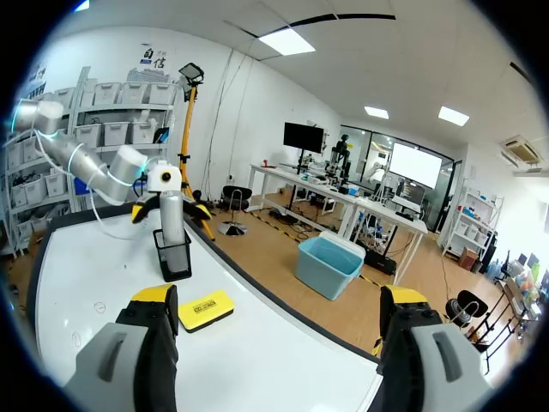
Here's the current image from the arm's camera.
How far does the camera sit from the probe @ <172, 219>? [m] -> 0.30
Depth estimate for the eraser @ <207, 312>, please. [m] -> 0.27
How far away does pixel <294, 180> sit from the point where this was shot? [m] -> 2.08
